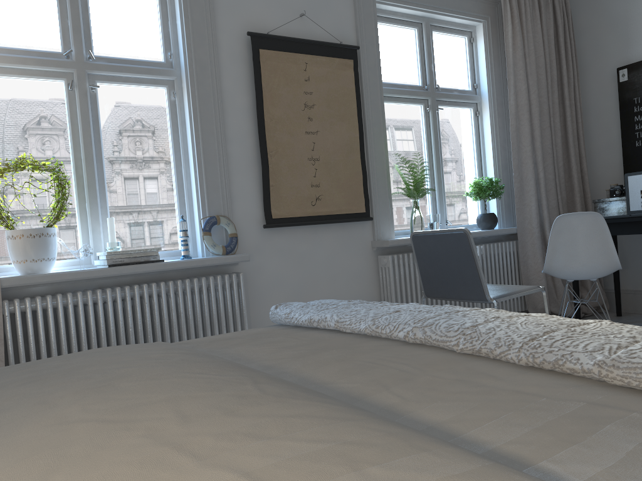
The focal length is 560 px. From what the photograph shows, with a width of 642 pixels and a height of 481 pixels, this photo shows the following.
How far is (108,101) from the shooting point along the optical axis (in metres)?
2.94

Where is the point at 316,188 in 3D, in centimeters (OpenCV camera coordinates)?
(-3, -39, 343)

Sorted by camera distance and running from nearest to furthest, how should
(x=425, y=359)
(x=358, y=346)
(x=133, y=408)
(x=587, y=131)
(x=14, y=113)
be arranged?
(x=133, y=408), (x=425, y=359), (x=358, y=346), (x=14, y=113), (x=587, y=131)

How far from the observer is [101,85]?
292 centimetres

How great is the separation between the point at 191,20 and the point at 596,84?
3.27 metres

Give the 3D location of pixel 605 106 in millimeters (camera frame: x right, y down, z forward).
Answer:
(2272, -1151, 4443)

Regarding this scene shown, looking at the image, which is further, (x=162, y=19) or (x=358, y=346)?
(x=162, y=19)

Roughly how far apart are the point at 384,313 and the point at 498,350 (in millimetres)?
418

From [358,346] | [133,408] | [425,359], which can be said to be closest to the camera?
[133,408]

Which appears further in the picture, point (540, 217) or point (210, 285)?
point (540, 217)

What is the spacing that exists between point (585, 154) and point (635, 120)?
44 cm

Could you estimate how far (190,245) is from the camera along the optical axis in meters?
3.11

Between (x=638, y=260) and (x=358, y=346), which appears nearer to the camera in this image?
(x=358, y=346)

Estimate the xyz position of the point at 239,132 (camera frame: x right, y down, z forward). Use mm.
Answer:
(-467, -681, 3200)

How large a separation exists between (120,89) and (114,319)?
1.22 meters

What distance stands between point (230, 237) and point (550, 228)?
8.13 feet

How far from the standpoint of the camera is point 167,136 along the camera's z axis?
3.10 meters

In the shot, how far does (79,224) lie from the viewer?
2834 millimetres

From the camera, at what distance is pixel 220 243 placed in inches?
122

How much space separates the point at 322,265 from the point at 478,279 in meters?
1.12

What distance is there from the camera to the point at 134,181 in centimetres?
300

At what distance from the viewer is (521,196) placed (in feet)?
13.7

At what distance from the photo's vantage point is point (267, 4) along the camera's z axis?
331cm
